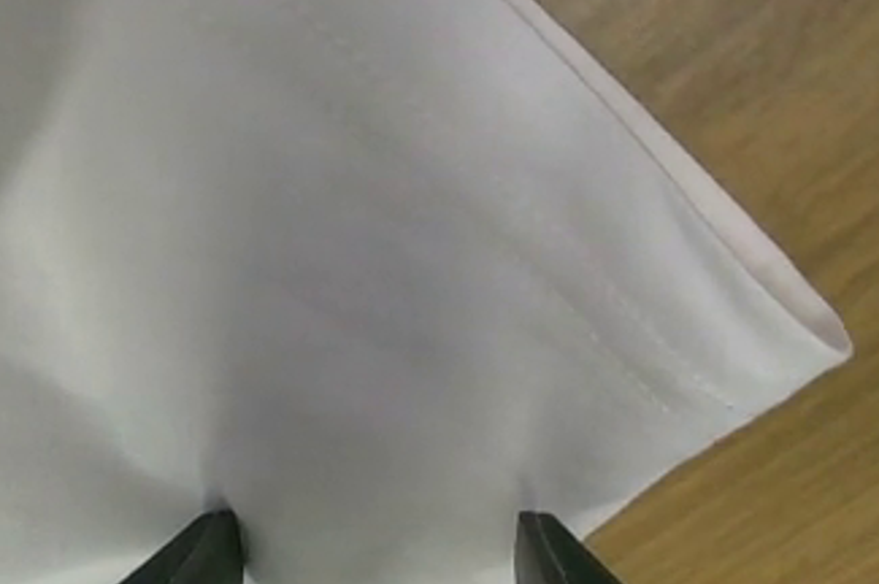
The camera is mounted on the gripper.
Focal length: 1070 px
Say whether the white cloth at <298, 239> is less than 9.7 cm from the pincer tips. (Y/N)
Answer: Y
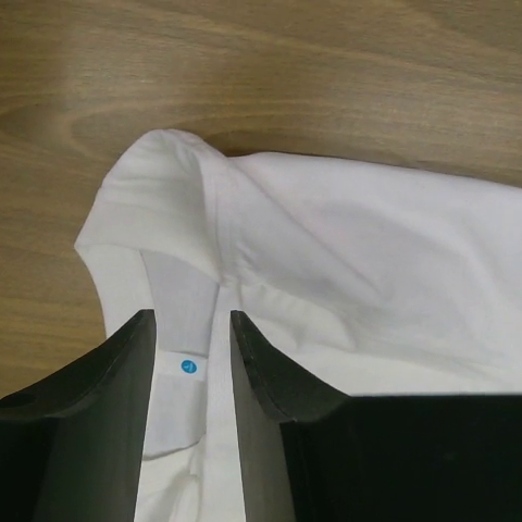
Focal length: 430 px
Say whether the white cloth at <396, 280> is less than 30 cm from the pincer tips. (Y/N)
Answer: Y
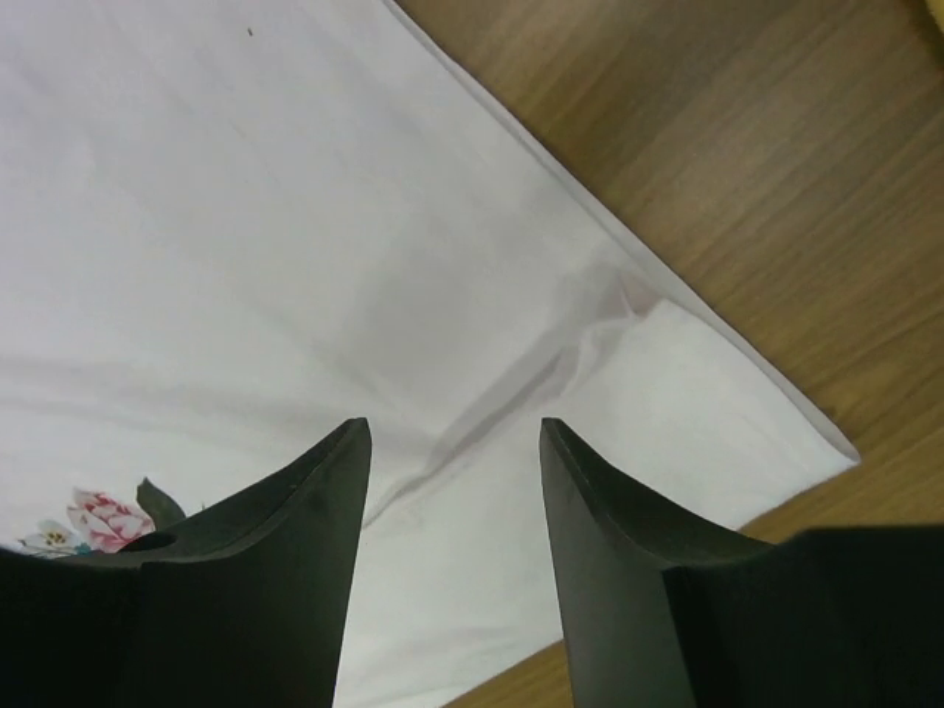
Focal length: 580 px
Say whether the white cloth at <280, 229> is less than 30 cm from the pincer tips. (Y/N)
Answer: Y
